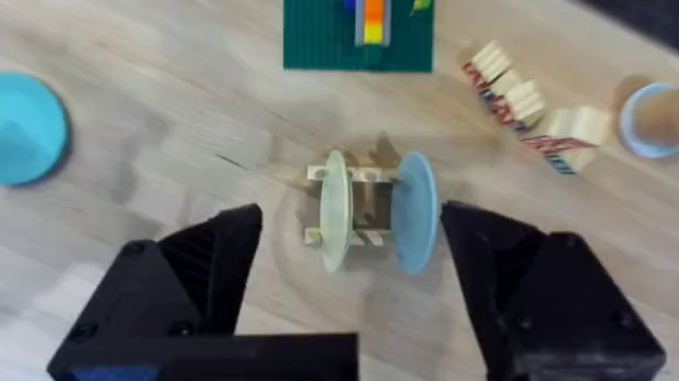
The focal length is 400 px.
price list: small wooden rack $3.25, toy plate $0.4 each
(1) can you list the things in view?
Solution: there's a small rack with two discs standing in it, a turquoise round dish, a green board with colourful pieces, some pale blocks with red and blue markings, a round blue-rimmed item and a black gripper.
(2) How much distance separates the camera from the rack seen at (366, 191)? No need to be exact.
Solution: roughly 44 cm
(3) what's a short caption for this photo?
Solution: gripper over plates in a rack
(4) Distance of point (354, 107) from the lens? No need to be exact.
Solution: roughly 43 cm
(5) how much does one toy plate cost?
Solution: one toy plate costs $0.4.
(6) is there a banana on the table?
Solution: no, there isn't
